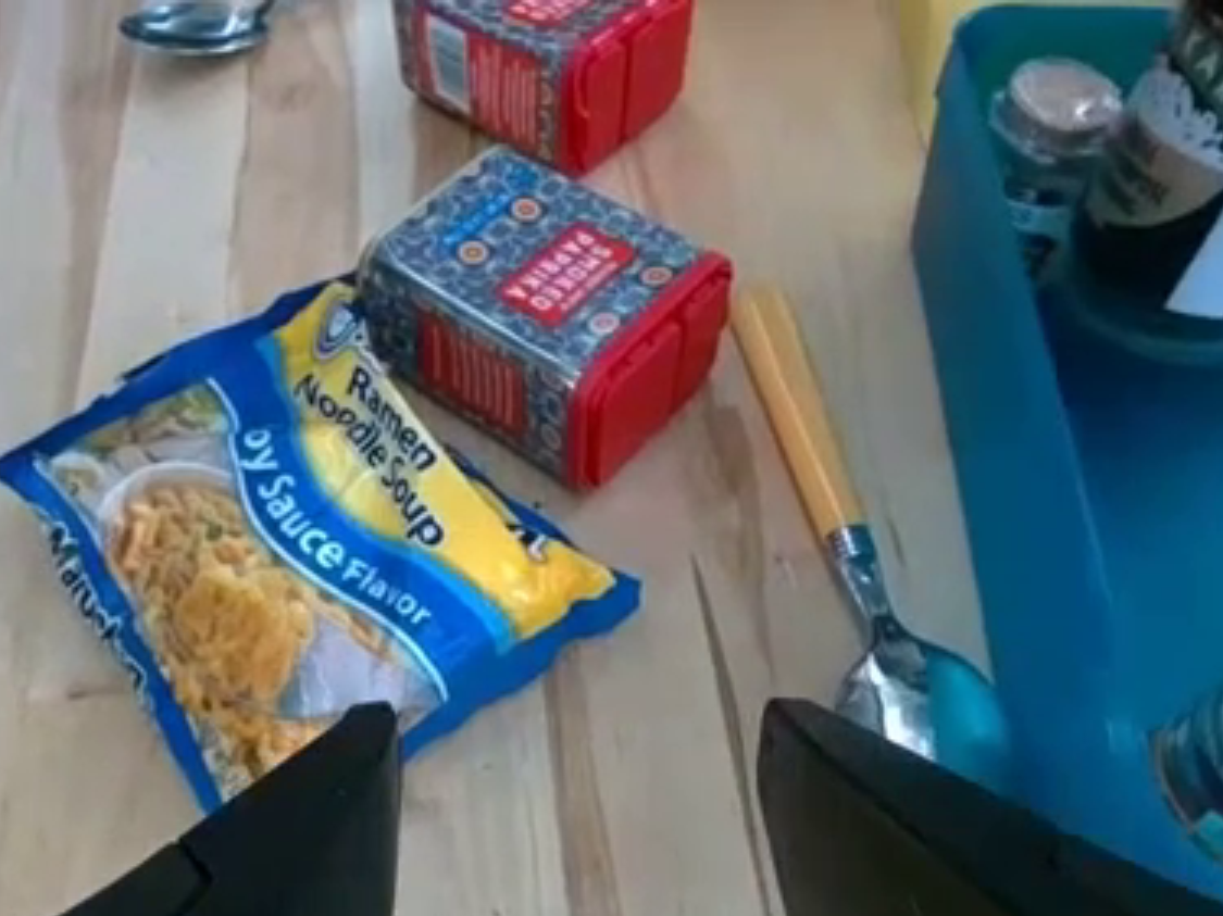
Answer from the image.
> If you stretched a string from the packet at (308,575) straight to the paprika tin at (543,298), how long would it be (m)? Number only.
0.096
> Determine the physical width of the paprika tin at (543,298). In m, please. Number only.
0.092
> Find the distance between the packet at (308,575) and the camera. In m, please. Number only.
0.248
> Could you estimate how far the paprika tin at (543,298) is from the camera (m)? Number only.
0.278
